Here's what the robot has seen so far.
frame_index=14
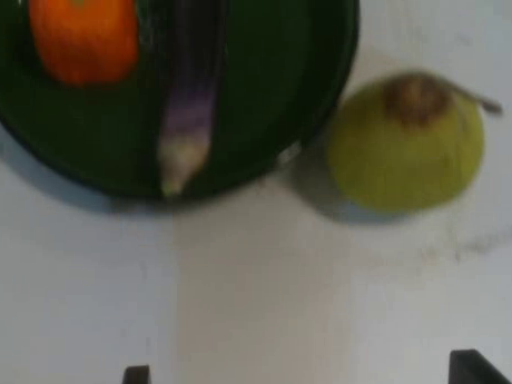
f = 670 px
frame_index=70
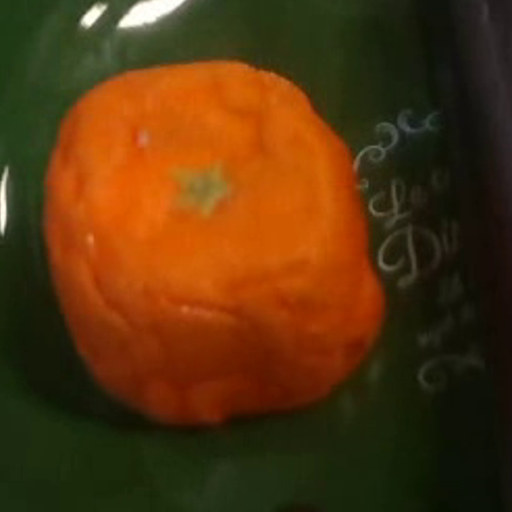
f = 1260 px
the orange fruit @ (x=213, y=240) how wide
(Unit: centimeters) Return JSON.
{"value_cm": 5.5}

